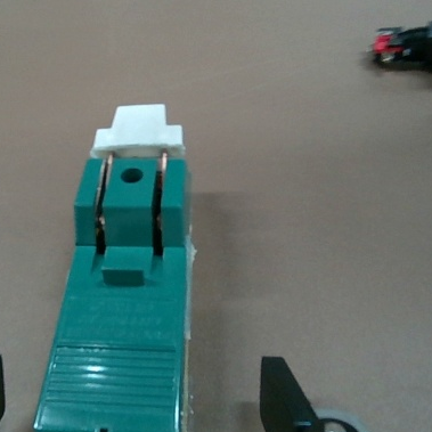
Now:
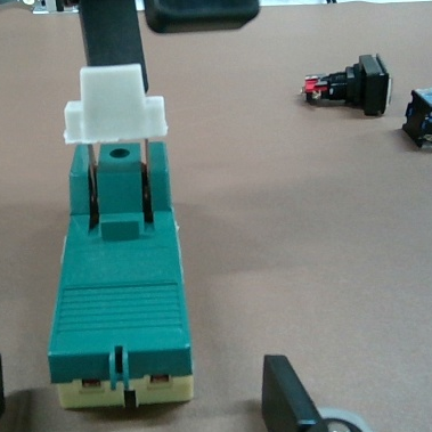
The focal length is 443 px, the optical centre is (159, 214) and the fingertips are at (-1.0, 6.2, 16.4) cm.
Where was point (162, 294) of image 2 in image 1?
[158, 364]
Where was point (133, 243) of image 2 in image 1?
[137, 291]
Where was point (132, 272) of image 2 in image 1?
[130, 332]
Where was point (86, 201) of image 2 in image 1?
[92, 230]
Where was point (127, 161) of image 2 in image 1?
[138, 187]
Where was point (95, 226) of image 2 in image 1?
[100, 258]
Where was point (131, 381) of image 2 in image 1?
out of view
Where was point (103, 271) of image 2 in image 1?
[99, 327]
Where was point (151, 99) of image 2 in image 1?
[170, 127]
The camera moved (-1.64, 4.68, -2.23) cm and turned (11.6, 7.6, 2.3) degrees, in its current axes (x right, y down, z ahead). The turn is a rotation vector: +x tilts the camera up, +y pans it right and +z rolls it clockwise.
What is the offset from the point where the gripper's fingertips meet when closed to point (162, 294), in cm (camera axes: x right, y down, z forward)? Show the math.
In image 1: (158, 364)
Lens distortion: small
With the camera's turn undone = (158, 364) rotated by (-11.6, -7.6, -2.3) degrees = (104, 476)
Shift in y = 476 - 294 = 182 px
Pixels from centre = 476 - 214 = 262 px
Depth = (focal length · move down - pixels from centre · move ahead) / shift = (443 · 4.68 - 262 · (-2.23)) / 182 = (2073.24 - (-584.26)) / 182 = 2657.5 / 182 = 14.6 cm
Right of the camera = (x - centre x) · depth / focal length = (162 - 159) · 14.6 / 443 = 0.1 cm
Down from the camera = (y - centre y) · depth / focal length = (294 - 214) · 14.6 / 443 = 2.6 cm
From the fingertips = (right, down, depth) - fingertips = (0.1, 2.6, 14.6) - (-1.0, 6.2, 16.4) = (1.1, -3.6, -1.8) cm
Between the fingers? no
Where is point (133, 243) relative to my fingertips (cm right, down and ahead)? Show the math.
In image 1: (137, 291)
Lens distortion: small
With the camera's turn undone = (137, 291) rotated by (-11.6, -7.6, -2.3) degrees = (79, 392)
Shift in y = 392 - 243 = 149 px
Pixels from centre = 392 - 214 = 178 px
Depth = (focal length · move down - pixels from centre · move ahead) / shift = (443 · 4.68 - 178 · (-2.23)) / 149 = (2073.24 - (-396.94)) / 149 = 2470.18 / 149 = 16.6 cm
Right of the camera = (x - centre x) · depth / focal length = (133 - 159) · 16.6 / 443 = -1.0 cm
Down from the camera = (y - centre y) · depth / focal length = (243 - 214) · 16.6 / 443 = 1.1 cm
From the fingertips = (right, down, depth) - fingertips = (-1.0, 1.1, 16.6) - (-1.0, 6.2, 16.4) = (0.0, -5.1, 0.2) cm
Between the fingers? no
